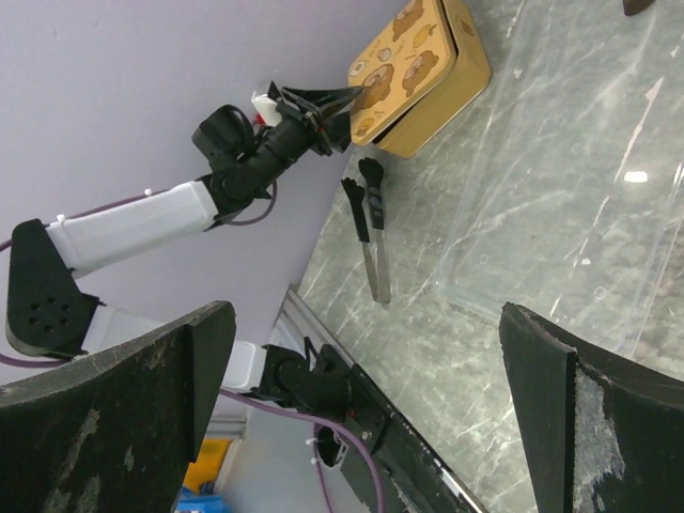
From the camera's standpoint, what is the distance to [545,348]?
0.104 m

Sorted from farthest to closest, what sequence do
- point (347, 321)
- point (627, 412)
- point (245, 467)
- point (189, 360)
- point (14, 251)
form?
point (245, 467) → point (347, 321) → point (14, 251) → point (189, 360) → point (627, 412)

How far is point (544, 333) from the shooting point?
0.107 metres

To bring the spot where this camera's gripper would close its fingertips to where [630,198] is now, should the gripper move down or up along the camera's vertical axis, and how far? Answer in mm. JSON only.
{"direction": "up", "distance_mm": 69}

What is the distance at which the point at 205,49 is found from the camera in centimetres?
71.1

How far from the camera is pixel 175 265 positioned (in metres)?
0.805

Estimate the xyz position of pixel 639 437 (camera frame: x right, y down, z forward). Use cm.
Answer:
(4.4, 2.7, 6.5)

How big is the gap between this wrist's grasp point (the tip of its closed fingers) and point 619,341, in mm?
314

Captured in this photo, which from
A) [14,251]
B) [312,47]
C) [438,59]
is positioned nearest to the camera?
[14,251]

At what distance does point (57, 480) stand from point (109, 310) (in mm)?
474

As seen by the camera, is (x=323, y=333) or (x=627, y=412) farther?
(x=323, y=333)

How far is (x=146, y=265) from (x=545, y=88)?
2.126ft

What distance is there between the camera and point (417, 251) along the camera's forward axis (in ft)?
2.020

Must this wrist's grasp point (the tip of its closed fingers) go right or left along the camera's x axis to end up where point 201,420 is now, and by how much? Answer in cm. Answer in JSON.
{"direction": "left", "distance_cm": 4.5}

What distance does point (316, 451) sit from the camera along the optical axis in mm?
678

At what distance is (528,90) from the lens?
1.694 ft

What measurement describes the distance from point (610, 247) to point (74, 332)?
1.699 ft

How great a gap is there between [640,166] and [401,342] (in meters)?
0.344

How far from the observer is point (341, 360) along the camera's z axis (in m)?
0.689

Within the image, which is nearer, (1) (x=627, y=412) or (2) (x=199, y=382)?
(1) (x=627, y=412)

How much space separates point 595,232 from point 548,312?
0.284 feet

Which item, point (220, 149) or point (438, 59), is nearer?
point (438, 59)

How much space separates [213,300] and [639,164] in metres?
0.702

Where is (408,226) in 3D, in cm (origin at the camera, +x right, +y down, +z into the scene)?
(9.5, -4.3, 64.5)

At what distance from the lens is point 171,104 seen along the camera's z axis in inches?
28.32

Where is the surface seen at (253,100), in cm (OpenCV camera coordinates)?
(-13.5, -24.1, 73.1)

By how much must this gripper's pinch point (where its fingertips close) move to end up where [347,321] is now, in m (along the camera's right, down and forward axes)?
(0.002, 0.082, 0.570)
